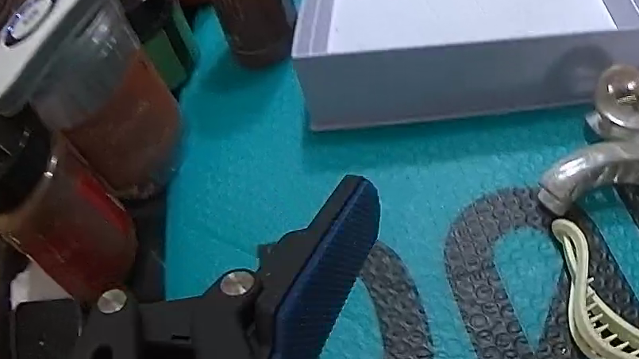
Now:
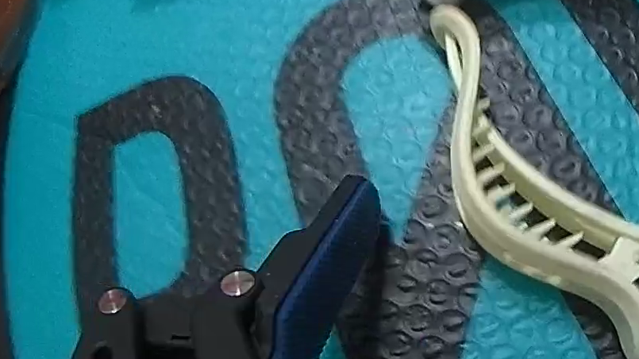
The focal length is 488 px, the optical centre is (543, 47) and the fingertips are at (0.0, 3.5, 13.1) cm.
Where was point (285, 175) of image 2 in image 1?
[458, 311]
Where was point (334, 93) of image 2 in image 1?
[488, 261]
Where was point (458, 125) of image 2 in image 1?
[577, 292]
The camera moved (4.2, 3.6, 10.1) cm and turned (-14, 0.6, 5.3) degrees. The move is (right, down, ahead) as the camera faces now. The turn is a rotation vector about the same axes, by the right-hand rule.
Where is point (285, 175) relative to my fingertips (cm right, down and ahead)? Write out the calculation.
In image 1: (458, 311)
Lens distortion: too large to triangulate
Depth ≈ 12.4 cm
Right of the camera ≈ -7.5 cm
Down from the camera ≈ 3.7 cm
Offset = (right, down, depth) − fingertips = (-7.5, 3.7, 12.4) − (0.0, 3.5, 13.1) = (-7.5, 0.2, -0.7) cm
If I closed now, would that point be between the fingertips? no
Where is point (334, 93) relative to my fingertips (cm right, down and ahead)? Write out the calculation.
In image 1: (488, 261)
Lens distortion: significant, but it mostly cancels in the depth
Corrected for the turn = (488, 261) rotated by (14, -0.6, -5.3) degrees = (500, 134)
Disparity in x = 500 − 334 = 166 px
Pixels from centre = 500 − 543 = -43 px
Depth = (focal length × move right − pixels from centre × move ahead) / disparity = (488 × 4.2 − (-43) × 10.1) / 166 = (2049.6 − (-434.3)) / 166 = 2483.9 / 166 = 15.0 cm
Right of the camera ≈ -6.9 cm
Down from the camera ≈ 1.5 cm
Offset = (right, down, depth) − fingertips = (-6.9, 1.5, 15.0) − (0.0, 3.5, 13.1) = (-6.9, -2.0, 1.9) cm
If I closed now, would that point be between the fingertips? no
